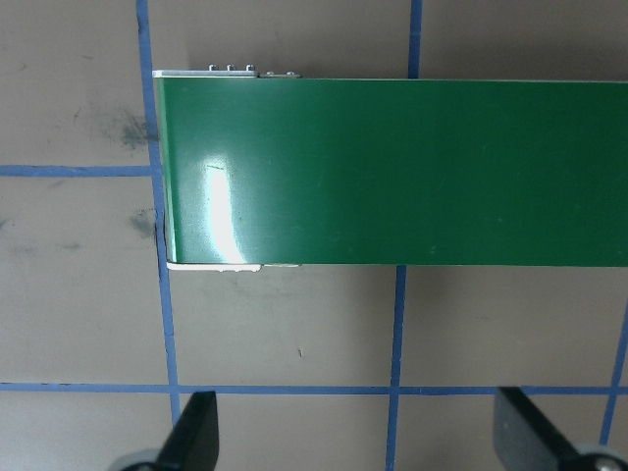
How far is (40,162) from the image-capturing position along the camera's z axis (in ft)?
1.428

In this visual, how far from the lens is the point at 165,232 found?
453mm

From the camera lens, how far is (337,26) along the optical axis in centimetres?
40.5

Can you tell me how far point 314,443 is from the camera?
512 mm

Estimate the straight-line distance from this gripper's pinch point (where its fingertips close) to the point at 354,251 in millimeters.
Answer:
227

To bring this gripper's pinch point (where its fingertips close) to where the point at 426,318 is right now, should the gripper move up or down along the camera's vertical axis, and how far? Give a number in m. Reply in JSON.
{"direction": "down", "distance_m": 0.029}

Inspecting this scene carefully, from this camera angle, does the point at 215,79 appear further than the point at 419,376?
No

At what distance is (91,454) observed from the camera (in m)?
0.517

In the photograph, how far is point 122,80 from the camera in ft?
1.368

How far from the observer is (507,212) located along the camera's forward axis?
0.376m

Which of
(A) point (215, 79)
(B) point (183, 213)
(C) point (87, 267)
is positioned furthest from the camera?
(C) point (87, 267)

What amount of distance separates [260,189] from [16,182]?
0.257 meters

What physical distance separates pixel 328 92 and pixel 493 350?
0.322 m

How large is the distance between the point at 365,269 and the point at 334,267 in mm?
32

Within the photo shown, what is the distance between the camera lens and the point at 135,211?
17.60 inches

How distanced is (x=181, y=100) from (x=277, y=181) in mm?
97

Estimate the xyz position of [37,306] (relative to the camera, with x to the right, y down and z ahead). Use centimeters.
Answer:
(-29.3, 7.5, 47.2)

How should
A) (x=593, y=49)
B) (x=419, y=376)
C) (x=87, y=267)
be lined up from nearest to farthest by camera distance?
(x=593, y=49) < (x=87, y=267) < (x=419, y=376)

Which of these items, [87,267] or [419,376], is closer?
[87,267]

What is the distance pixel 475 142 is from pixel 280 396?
33.1 cm

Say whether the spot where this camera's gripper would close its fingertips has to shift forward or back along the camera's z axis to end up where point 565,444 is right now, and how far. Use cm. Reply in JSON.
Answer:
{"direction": "back", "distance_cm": 4.9}

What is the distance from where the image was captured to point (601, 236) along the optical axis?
38.0 cm

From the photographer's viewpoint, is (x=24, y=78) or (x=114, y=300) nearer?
(x=24, y=78)

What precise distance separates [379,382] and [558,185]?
268mm

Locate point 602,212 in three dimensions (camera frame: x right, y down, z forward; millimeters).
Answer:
(236, -19, 376)

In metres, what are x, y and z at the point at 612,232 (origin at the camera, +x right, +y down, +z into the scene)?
(0.247, -0.002, 0.380)

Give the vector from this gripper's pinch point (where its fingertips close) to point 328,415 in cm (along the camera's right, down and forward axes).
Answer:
(-0.1, 14.2, 34.3)
